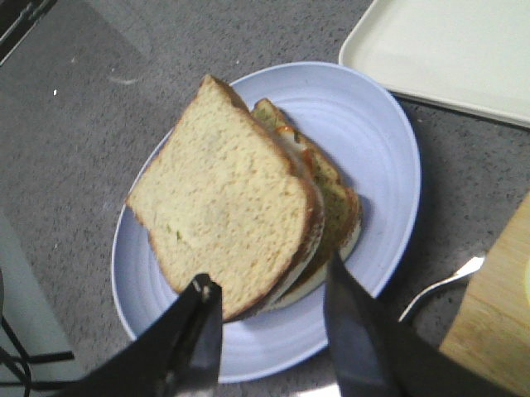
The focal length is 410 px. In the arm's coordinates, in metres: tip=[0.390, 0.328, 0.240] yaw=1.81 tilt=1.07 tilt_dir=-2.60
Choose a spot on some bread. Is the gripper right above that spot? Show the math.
Bread: pixel (227, 204)
Where the gripper would land: (384, 375)
Gap right in the picture ≈ -0.060 m
Gap up in the picture ≈ 0.090 m
Picture right, in the arm's axes = (cos(yaw), sin(yaw)) = (cos(1.81), sin(1.81)) = (-0.237, 0.972)
Picture up, in the arm's axes = (-sin(yaw), cos(yaw)) = (-0.972, -0.237)
Move = gap right × picture right + gap up × picture up = -0.060 × (-0.237, 0.972) + 0.090 × (-0.972, -0.237) = (-0.073, -0.080) m
Target = tip + move = (0.390, 0.328) + (-0.073, -0.080) = (0.317, 0.248) m
Length of the move = √((-0.073)² + (-0.080)²) = 0.108 m
Lined up (within 0.02 m)? 0.108 ≥ 0.02, so no
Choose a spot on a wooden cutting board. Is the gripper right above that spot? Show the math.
Wooden cutting board: pixel (489, 335)
Where the gripper would land: (384, 375)
Gap right in the picture ≈ 0.050 m
Gap up in the picture ≈ 0.010 m
Picture right, in the arm's axes = (cos(yaw), sin(yaw)) = (cos(1.81), sin(1.81)) = (-0.237, 0.972)
Picture up, in the arm's axes = (-sin(yaw), cos(yaw)) = (-0.972, -0.237)
Move = gap right × picture right + gap up × picture up = 0.050 × (-0.237, 0.972) + 0.010 × (-0.972, -0.237) = (-0.022, 0.046) m
Target = tip + move = (0.390, 0.328) + (-0.022, 0.046) = (0.368, 0.374) m
Length of the move = √((-0.022)² + 0.046²) = 0.051 m
Lined up (within 0.02 m)? 0.051 ≥ 0.02, so no
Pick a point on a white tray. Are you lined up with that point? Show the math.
White tray: pixel (455, 54)
Where the gripper would land: (384, 375)
Gap right in the picture ≈ 0.082 m
Gap up in the picture ≈ 0.180 m
Picture right, in the arm's axes = (cos(yaw), sin(yaw)) = (cos(1.81), sin(1.81)) = (-0.237, 0.972)
Picture up, in the arm's axes = (-sin(yaw), cos(yaw)) = (-0.972, -0.237)
Move = gap right × picture right + gap up × picture up = 0.082 × (-0.237, 0.972) + 0.180 × (-0.972, -0.237) = (-0.194, 0.037) m
Target = tip + move = (0.390, 0.328) + (-0.194, 0.037) = (0.196, 0.365) m
Length of the move = √((-0.194)² + 0.037²) = 0.197 m
Lined up (within 0.02 m)? 0.197 ≥ 0.02, so no
